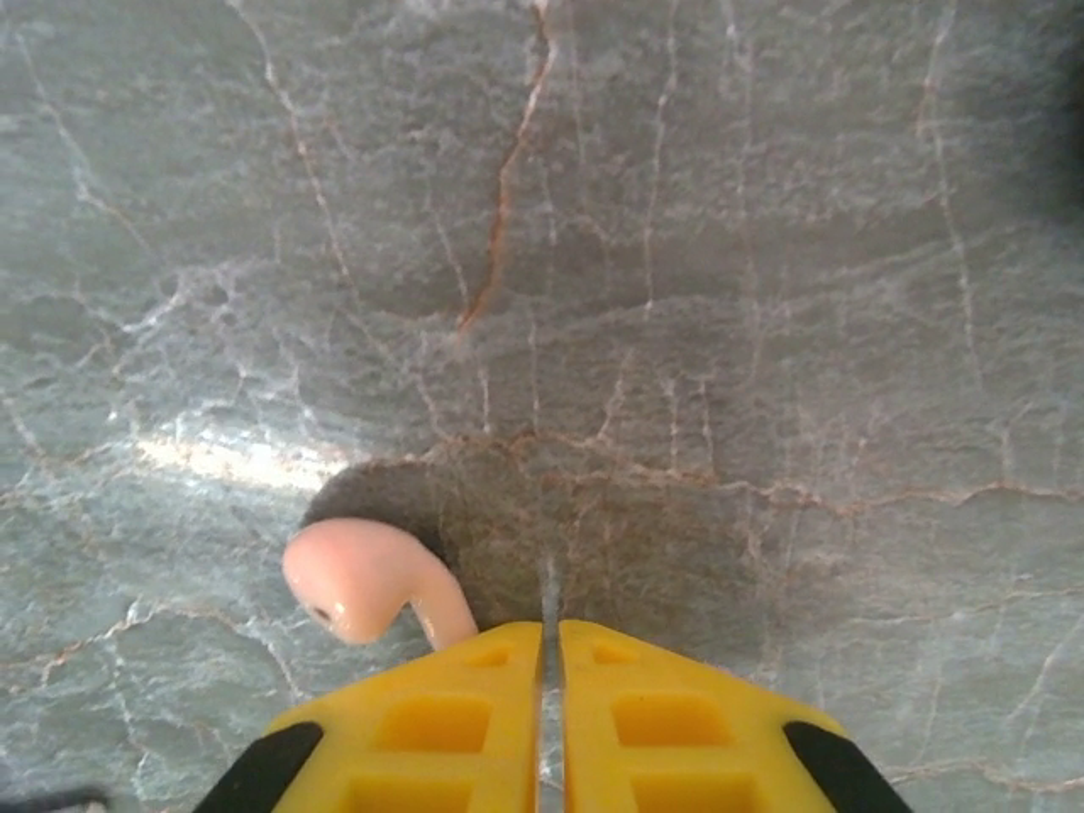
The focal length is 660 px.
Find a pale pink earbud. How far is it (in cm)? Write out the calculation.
Pixel: (351, 571)
Opposite edges: (285, 575), (459, 589)
Apparent size = √((459 − 285)² + (589 − 575)²) = 175 px
True size ≈ 2.2 cm
Distance from the camera = focal length × true size / apparent size = 660 × 2.2 / 175 = 8.3 cm
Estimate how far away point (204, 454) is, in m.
0.080
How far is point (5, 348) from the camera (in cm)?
7.4
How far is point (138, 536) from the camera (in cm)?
8.4
